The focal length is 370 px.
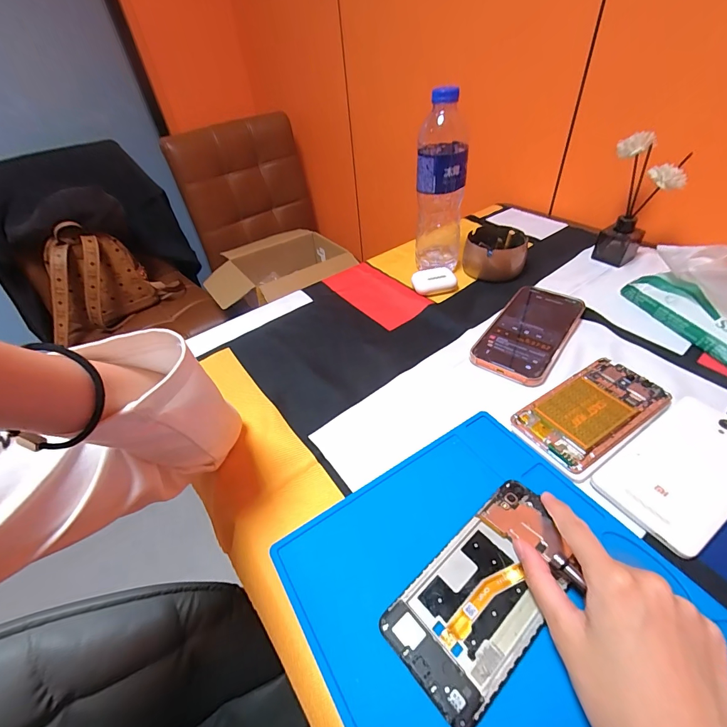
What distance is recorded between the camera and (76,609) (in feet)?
1.330

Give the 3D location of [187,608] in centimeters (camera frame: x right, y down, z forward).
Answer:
(-20.9, 29.1, 44.1)

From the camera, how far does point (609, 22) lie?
51.7 centimetres

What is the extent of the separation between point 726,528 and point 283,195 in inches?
51.40

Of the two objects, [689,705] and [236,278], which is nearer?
[689,705]

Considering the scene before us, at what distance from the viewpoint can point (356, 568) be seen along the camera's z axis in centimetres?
28.1

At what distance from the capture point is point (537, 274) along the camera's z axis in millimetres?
540

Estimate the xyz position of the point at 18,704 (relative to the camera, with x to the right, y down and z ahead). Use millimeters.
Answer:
(-338, 334, 364)

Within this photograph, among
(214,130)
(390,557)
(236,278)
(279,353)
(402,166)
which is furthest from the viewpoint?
(402,166)

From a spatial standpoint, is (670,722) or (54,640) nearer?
(670,722)

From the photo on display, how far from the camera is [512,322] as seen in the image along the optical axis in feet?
1.462

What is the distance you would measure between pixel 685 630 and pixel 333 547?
0.212 m

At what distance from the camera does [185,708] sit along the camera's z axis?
1.337ft

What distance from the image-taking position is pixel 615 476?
0.298 m

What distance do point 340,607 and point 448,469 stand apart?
0.135 metres

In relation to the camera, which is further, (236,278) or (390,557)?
(236,278)

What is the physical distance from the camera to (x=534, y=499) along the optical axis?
286 millimetres

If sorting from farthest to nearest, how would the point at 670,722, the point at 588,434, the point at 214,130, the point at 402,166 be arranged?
the point at 402,166
the point at 214,130
the point at 588,434
the point at 670,722

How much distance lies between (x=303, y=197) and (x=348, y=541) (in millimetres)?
1218

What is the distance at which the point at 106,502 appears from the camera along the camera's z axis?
0.252 metres

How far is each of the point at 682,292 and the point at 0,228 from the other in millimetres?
1497

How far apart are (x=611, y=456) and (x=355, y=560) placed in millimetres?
228

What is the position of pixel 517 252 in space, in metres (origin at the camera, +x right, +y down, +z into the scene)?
(0.219, -0.158, 0.525)
